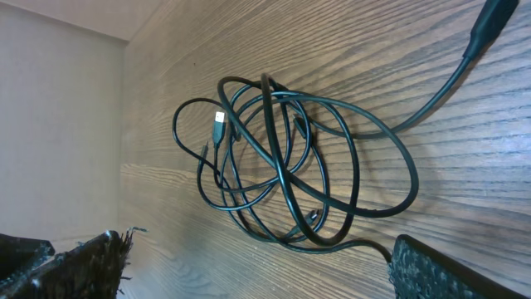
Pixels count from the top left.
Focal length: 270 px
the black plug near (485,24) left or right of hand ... right
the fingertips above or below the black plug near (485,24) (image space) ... below
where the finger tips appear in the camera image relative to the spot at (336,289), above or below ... above
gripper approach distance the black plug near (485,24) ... 9.8 cm
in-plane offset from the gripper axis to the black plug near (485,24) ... right by 12.7 cm, up by 7.2 cm
